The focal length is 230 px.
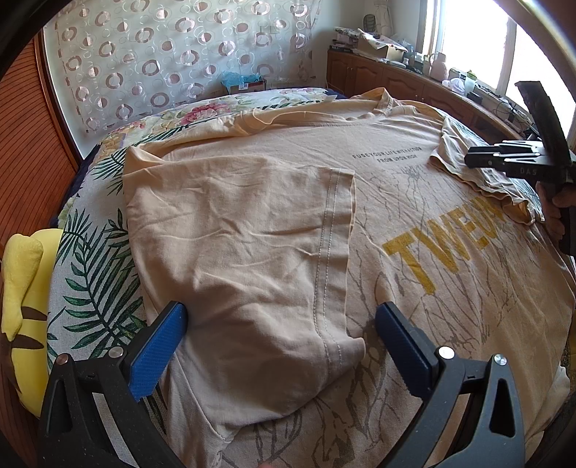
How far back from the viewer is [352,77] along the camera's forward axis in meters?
1.50

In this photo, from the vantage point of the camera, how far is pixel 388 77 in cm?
119.5

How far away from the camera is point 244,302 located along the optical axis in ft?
0.32

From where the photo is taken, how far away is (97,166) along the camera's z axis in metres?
0.21

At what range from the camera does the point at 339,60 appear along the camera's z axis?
4.955 feet

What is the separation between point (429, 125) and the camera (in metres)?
0.27

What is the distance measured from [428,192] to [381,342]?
0.14 m

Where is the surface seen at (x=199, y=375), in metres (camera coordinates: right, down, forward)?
(-0.040, 0.065, 0.083)

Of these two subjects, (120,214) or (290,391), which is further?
(120,214)

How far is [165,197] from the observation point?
5.72 inches

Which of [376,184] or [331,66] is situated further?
[331,66]

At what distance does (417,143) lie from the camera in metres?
0.23

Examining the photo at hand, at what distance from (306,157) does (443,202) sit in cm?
12.8

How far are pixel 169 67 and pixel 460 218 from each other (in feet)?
6.32

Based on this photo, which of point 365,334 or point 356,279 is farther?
point 356,279

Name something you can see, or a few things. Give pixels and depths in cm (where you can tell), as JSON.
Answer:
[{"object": "beige T-shirt", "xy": [414, 201], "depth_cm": 16.0}, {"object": "small box", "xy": [244, 82], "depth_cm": 143.2}, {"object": "yellow soft toy", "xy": [22, 289]}]

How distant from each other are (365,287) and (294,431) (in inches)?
3.30

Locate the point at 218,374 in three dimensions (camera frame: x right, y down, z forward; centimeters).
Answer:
(-3.1, 6.3, 8.4)
